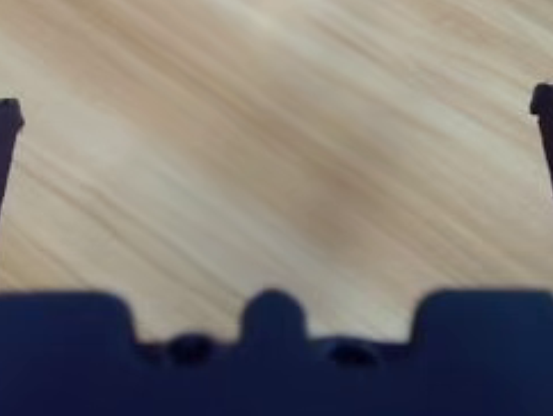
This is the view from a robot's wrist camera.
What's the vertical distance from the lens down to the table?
The camera is at 32.9 centimetres.
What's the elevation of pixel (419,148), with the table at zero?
Its height is 0.0 centimetres.
